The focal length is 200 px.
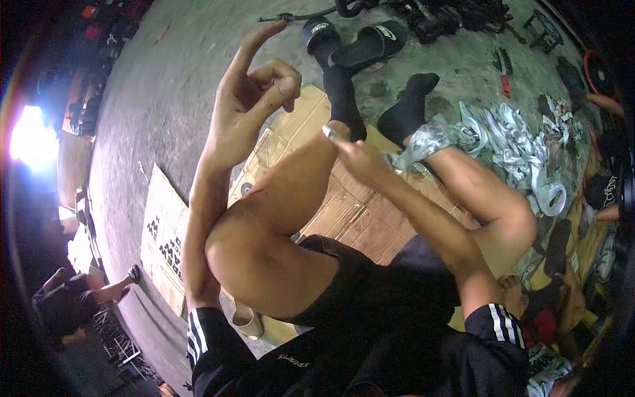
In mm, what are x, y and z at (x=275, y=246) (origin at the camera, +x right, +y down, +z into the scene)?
(-67, 64, 278)

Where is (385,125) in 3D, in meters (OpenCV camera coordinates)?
(0.182, -0.219, 0.551)

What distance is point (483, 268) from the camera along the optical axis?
26.0 centimetres

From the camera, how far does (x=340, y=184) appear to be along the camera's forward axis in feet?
1.961

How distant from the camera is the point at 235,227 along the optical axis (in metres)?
0.246

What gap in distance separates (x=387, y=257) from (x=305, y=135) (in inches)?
17.24

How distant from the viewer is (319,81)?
22.82 inches

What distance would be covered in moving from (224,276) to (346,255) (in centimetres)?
25.9

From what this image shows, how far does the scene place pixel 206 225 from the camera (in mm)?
239

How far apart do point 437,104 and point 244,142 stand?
1.912 ft

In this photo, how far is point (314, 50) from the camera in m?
0.571

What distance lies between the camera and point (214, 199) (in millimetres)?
230

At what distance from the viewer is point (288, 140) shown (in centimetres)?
60.9

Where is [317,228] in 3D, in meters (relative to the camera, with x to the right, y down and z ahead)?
(-0.017, 0.084, 0.616)

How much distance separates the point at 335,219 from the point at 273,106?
1.524 feet

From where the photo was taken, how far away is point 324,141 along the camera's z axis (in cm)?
41.5
